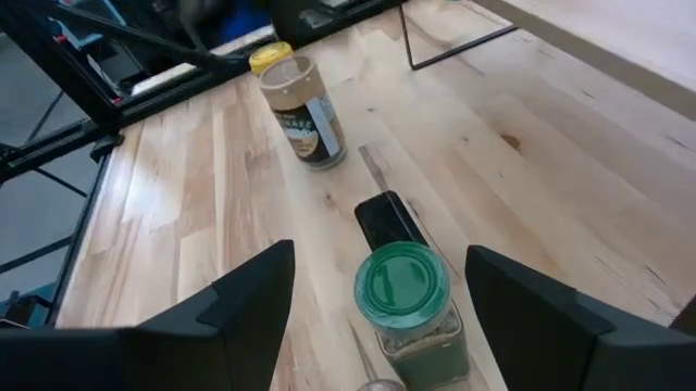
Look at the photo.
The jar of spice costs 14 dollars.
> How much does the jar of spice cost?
The jar of spice costs 14 dollars.
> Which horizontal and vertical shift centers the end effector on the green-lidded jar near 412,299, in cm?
2 cm right / 4 cm down
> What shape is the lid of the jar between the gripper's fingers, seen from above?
Round
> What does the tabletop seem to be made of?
Light-coloured wood
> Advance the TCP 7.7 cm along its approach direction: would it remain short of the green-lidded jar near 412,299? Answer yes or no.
no
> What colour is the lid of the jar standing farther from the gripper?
Yellow
